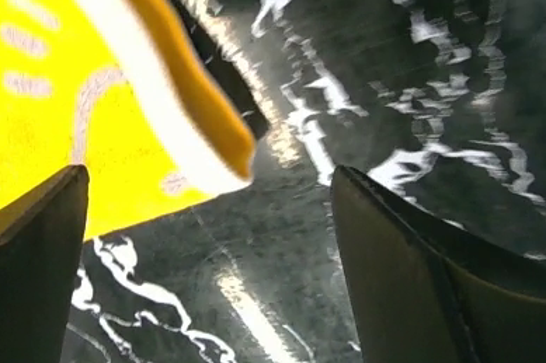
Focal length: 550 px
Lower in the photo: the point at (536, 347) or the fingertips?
The point at (536, 347).

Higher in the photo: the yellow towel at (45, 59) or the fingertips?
The yellow towel at (45, 59).

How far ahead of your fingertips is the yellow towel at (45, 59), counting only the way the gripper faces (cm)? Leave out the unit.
6.3

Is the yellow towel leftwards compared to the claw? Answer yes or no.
Yes.

